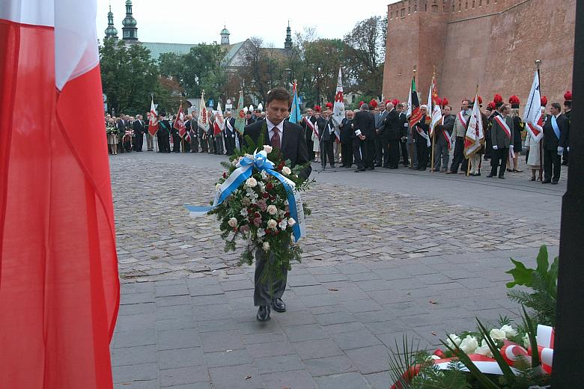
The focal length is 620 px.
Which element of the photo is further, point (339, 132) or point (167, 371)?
point (339, 132)

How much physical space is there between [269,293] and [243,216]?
0.73 metres

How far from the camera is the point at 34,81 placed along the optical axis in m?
2.06

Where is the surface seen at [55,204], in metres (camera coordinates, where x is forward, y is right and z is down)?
(2.08, -0.79, 0.03)

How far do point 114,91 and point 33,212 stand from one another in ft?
178

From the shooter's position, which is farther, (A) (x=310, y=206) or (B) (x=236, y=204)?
(A) (x=310, y=206)

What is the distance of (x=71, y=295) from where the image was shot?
2.13 meters

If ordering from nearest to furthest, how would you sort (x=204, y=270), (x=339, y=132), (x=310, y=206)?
1. (x=204, y=270)
2. (x=310, y=206)
3. (x=339, y=132)

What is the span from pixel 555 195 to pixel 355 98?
196ft

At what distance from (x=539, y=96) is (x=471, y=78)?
1037 inches

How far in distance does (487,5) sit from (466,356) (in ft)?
139

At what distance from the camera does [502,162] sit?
649 inches

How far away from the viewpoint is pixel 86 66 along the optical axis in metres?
2.12

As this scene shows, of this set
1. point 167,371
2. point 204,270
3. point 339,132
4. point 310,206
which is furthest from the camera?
point 339,132

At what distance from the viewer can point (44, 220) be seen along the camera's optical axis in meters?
2.08

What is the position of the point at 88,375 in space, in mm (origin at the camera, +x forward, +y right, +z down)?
(2162, -705, 627)

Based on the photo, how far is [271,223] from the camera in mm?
4742

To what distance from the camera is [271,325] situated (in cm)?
509

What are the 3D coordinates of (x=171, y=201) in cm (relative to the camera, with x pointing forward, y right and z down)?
(1242, -240, 14)

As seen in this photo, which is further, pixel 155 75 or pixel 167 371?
pixel 155 75

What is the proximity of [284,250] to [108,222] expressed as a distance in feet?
9.39

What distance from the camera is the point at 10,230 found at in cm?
204

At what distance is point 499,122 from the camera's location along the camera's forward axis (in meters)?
16.5
